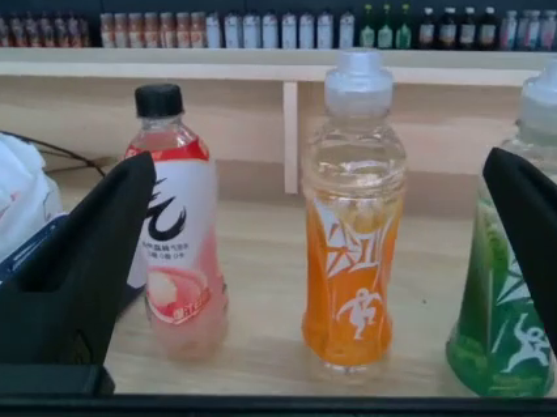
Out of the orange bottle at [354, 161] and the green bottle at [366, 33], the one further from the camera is the green bottle.
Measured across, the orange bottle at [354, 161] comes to 5.6 centimetres.
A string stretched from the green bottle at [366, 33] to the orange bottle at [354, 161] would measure 185.0 centimetres.
